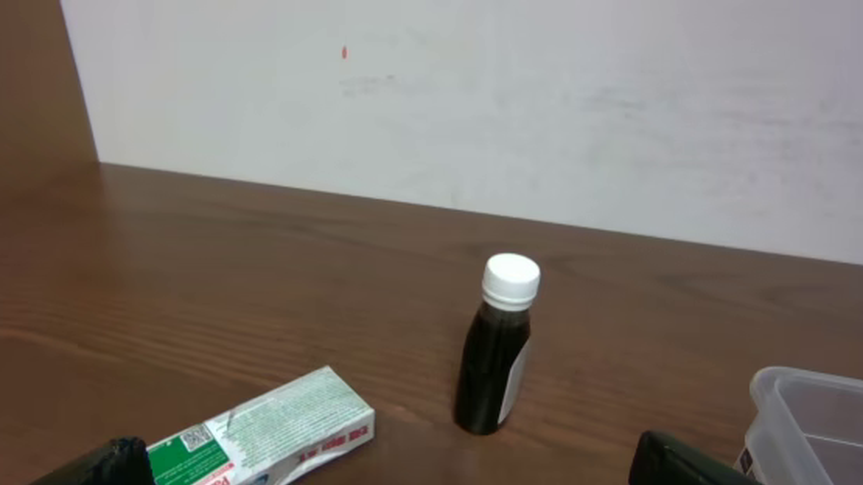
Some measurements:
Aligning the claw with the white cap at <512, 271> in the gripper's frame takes 7 cm right and 4 cm down.
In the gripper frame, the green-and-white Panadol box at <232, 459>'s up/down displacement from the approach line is 12 cm down.
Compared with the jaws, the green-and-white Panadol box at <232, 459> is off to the left.
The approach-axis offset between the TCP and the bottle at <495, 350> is 17 cm.
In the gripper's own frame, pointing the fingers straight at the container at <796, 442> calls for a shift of 16 cm right and 7 cm down.
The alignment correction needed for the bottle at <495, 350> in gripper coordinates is 7 cm right and 9 cm down.
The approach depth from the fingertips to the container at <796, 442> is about 7 cm.
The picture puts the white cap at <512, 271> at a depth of 27 cm.
